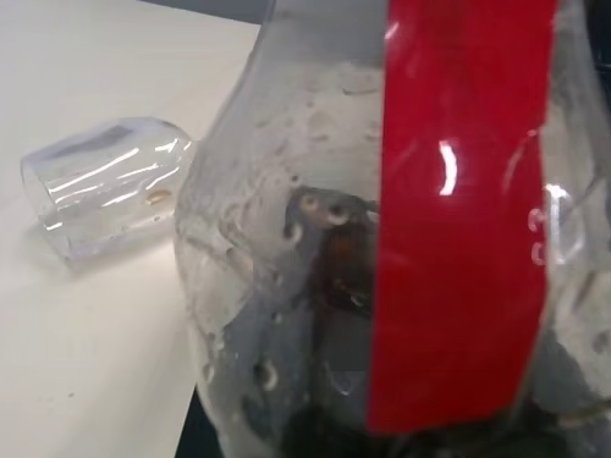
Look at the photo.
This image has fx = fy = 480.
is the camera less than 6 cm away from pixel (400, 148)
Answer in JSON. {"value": false}
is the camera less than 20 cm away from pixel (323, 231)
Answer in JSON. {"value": true}
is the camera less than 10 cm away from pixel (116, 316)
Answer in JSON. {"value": false}
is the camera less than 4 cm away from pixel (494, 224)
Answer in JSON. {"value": false}
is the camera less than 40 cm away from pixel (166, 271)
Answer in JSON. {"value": true}
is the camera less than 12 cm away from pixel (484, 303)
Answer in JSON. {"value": true}
